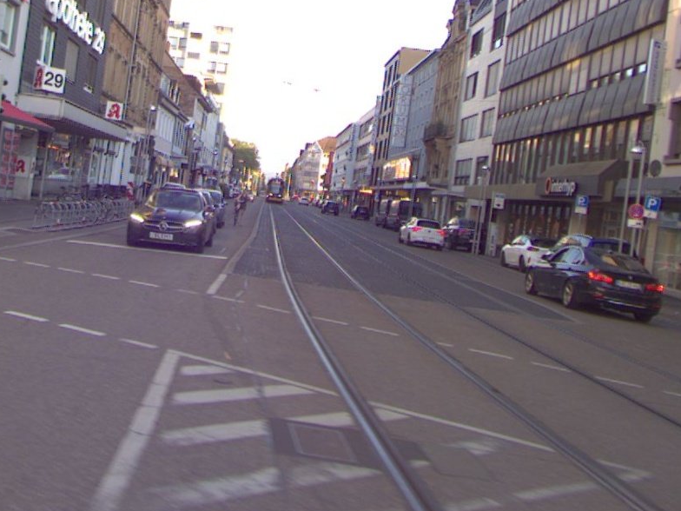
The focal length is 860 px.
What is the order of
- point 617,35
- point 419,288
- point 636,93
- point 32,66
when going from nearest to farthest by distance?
point 419,288 < point 32,66 < point 636,93 < point 617,35

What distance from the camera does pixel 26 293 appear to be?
9.46 m

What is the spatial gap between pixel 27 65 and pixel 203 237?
41.5 ft

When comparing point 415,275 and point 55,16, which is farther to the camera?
point 55,16

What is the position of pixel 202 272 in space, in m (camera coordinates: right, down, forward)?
(-2.39, 0.28, 14.66)

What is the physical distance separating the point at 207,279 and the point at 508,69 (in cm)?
4625

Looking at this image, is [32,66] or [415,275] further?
[32,66]

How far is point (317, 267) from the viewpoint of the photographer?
18.9m

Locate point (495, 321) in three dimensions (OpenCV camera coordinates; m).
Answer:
(2.32, 0.95, 13.96)

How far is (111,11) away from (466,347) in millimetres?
34264

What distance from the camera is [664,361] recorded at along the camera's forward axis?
12.5 m

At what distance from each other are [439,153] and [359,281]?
5999 centimetres

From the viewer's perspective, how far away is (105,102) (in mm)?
39531

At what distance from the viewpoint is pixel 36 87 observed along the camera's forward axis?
29095mm

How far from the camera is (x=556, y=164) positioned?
4168cm

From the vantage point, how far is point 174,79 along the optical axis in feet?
245

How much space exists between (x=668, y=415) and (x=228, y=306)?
4.92 metres

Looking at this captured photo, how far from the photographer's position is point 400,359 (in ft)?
29.7

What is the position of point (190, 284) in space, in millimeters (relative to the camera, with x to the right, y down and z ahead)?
(-2236, 416, 12568)

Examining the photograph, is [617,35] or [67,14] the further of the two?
[617,35]

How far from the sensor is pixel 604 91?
40.2 metres

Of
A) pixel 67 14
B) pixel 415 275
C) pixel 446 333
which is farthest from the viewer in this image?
pixel 67 14

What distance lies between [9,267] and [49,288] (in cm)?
205
